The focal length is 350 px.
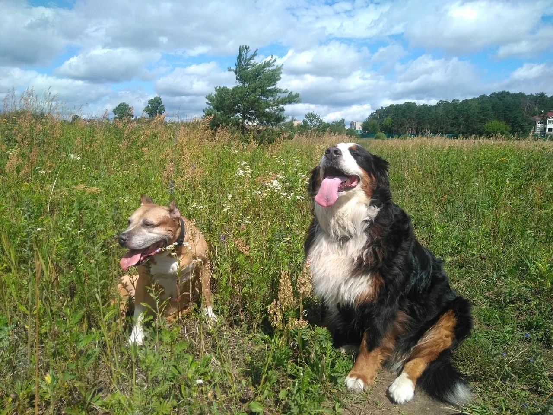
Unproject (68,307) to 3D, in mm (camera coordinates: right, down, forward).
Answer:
(-1318, 630, 2205)

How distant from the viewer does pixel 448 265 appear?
413 cm

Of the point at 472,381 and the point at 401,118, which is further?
the point at 401,118

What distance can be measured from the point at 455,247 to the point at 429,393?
8.25ft

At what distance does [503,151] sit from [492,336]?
724 cm

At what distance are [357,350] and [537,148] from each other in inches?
308

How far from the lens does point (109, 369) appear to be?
2012 millimetres

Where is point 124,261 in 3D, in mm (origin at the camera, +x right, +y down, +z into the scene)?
(-1106, 392, 2539)

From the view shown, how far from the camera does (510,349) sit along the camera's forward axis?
258cm

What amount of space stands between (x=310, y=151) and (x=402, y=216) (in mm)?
6950

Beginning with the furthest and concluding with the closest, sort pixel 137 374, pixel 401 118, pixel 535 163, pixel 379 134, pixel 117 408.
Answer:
pixel 401 118 → pixel 379 134 → pixel 535 163 → pixel 137 374 → pixel 117 408

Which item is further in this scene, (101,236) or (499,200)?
(499,200)

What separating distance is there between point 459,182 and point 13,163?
661 cm

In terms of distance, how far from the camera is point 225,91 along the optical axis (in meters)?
13.8

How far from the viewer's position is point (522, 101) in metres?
58.4

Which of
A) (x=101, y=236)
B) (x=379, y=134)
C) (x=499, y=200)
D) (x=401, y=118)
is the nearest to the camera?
(x=101, y=236)

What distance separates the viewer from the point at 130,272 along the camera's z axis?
2.44 m

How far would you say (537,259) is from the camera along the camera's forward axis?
12.1 feet

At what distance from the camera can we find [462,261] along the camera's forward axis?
416 cm

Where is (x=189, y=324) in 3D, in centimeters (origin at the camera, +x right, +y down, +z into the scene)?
(-71, 96, 285)

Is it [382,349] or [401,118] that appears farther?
[401,118]

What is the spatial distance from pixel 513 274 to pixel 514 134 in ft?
32.4

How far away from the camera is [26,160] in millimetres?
4367
